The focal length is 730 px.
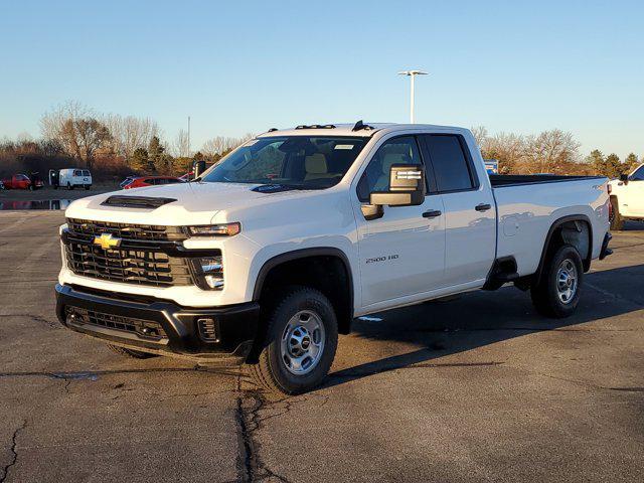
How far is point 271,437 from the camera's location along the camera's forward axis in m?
4.60

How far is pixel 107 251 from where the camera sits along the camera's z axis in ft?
17.3

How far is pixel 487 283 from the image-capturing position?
7.17m

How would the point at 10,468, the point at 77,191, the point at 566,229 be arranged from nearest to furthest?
the point at 10,468, the point at 566,229, the point at 77,191

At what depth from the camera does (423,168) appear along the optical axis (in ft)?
18.6

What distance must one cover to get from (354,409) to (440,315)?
347 centimetres

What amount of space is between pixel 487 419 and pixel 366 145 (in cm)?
243

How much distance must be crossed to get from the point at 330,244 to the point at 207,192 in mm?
1013

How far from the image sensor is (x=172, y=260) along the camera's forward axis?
4.93 metres

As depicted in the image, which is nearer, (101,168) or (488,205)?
(488,205)

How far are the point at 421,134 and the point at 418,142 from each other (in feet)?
0.35

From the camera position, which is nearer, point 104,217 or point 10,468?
point 10,468

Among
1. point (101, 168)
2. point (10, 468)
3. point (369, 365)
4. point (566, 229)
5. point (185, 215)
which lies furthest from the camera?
point (101, 168)

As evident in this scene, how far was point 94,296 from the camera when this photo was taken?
17.5 ft

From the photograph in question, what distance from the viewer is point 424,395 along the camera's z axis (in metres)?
5.44

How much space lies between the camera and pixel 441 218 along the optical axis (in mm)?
6391

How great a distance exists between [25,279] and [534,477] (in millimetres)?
8910

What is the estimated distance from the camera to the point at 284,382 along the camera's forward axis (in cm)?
528

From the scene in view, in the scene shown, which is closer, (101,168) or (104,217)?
(104,217)

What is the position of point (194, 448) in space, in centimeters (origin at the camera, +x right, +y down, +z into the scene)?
(-77, 125, 441)

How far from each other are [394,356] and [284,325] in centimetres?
173

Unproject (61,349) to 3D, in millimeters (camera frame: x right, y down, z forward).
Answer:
(-2409, 1002, 6738)

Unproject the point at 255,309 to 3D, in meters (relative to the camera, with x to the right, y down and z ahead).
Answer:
(-0.45, 0.46, 4.93)
